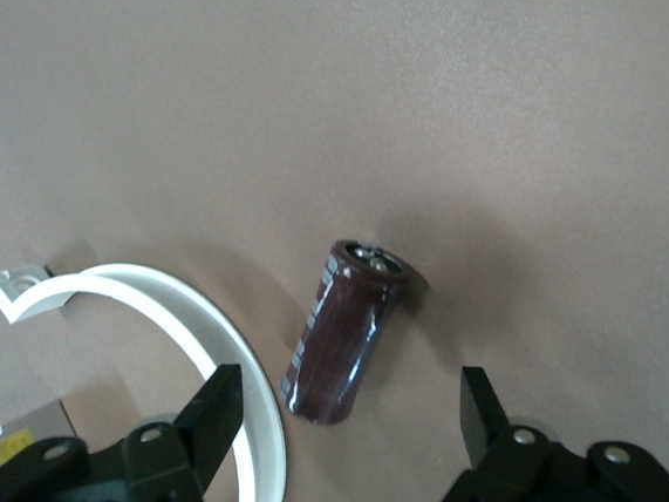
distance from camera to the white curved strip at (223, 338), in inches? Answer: approx. 7.6 in
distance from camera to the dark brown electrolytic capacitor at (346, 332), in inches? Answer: approx. 6.0 in
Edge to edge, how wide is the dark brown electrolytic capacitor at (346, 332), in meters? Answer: approx. 0.025 m
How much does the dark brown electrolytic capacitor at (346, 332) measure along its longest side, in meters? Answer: approx. 0.065 m
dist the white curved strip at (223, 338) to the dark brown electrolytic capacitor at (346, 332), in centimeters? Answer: approx. 6.9 cm
